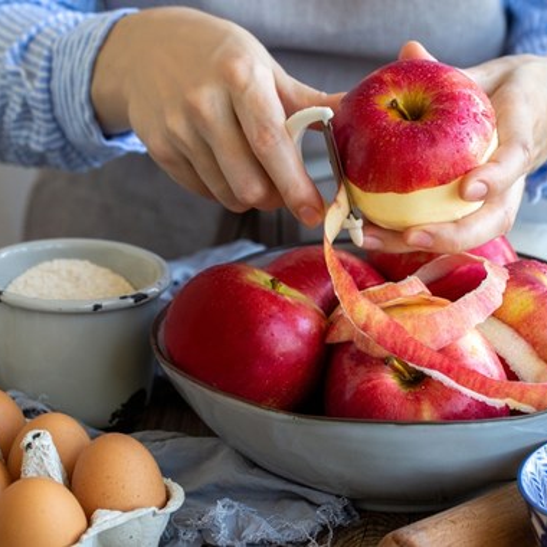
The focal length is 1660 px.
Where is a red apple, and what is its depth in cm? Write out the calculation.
Pixel: (408, 385)
Endpoints: (326, 387), (505, 376)
Span in pixels = sqrt((505 - 326)**2 + (387 - 376)**2) = 179 px
Real span ~ 8.5 cm
Distance = focal length * real span / span in pixels = 1660 * 8.5 / 179 = 78.8 cm
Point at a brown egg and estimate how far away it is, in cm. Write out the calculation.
Pixel: (117, 475)
Endpoints: (75, 468), (164, 484)
Span in pixels = sqrt((164 - 75)**2 + (484 - 468)**2) = 90 px
Real span ~ 4.0 cm
Distance = focal length * real span / span in pixels = 1660 * 4.0 / 90 = 73.8 cm
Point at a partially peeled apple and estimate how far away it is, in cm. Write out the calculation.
Pixel: (413, 141)
Endpoints: (383, 226), (441, 64)
Span in pixels = sqrt((441 - 383)**2 + (226 - 64)**2) = 172 px
Real span ~ 8.2 cm
Distance = focal length * real span / span in pixels = 1660 * 8.2 / 172 = 79.1 cm
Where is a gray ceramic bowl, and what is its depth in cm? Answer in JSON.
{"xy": [408, 445], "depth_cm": 75.7}
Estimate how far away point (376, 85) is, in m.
0.80
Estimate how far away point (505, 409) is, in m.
0.79
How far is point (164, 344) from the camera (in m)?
0.84
